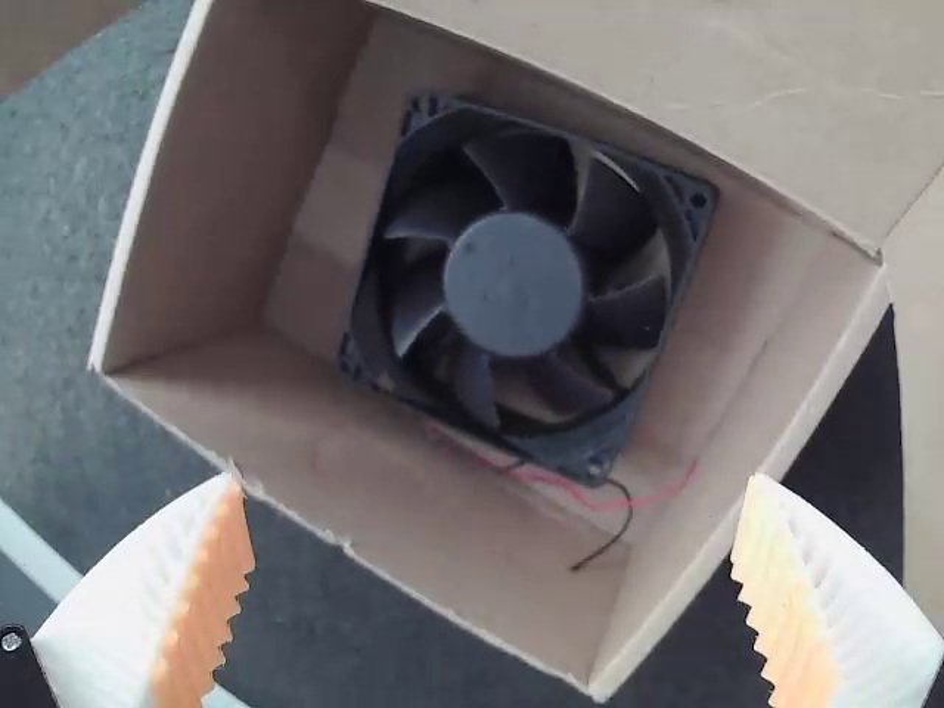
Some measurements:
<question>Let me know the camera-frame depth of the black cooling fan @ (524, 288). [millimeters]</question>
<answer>226 mm.</answer>
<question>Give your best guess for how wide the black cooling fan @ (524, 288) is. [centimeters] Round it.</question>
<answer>9 cm.</answer>
